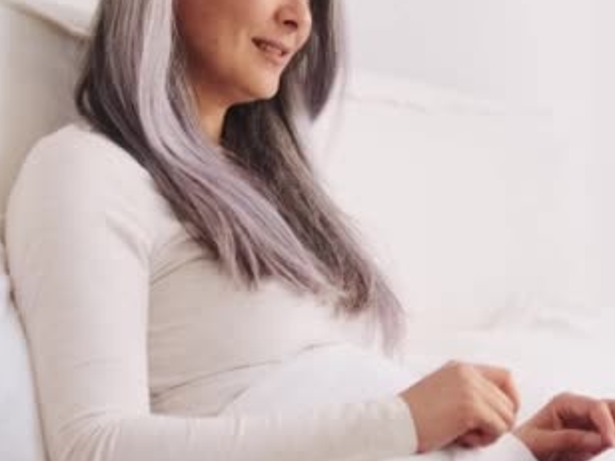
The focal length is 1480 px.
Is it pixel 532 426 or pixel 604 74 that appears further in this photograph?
pixel 604 74

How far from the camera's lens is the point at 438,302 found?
205cm

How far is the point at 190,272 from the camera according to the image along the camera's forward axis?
1.39 meters

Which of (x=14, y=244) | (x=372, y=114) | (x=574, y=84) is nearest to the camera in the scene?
(x=14, y=244)

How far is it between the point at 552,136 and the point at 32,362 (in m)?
1.37

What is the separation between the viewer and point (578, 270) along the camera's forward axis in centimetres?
246

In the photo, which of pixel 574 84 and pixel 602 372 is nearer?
pixel 602 372

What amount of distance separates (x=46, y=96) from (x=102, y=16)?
100mm

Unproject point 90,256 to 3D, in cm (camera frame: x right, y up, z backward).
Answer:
(-18, -2, -126)

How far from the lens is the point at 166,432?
3.94 ft

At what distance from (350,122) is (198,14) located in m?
0.42

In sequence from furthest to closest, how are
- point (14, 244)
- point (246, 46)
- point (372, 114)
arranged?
point (372, 114) > point (246, 46) > point (14, 244)

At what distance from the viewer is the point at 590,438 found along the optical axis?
130 centimetres

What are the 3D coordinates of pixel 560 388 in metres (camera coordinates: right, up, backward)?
(0.28, -0.17, -1.65)

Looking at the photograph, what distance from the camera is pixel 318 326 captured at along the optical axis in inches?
56.7

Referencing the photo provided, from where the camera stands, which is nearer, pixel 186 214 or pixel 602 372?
pixel 186 214

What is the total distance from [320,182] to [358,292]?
20 centimetres

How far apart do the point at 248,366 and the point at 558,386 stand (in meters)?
0.44

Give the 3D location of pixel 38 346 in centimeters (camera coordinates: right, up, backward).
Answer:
(-23, -10, -125)

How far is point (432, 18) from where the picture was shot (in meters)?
2.55

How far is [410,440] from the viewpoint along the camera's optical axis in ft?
4.02

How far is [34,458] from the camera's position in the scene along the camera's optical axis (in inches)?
47.9

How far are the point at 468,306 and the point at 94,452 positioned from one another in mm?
1009
